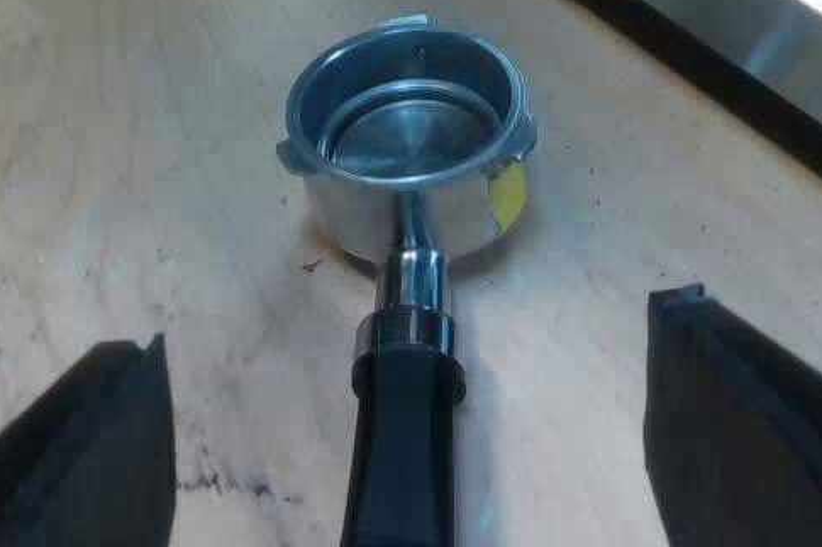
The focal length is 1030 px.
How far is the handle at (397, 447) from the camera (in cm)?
21.2
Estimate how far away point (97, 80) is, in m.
0.321
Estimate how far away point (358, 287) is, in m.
0.268
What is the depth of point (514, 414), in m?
0.243
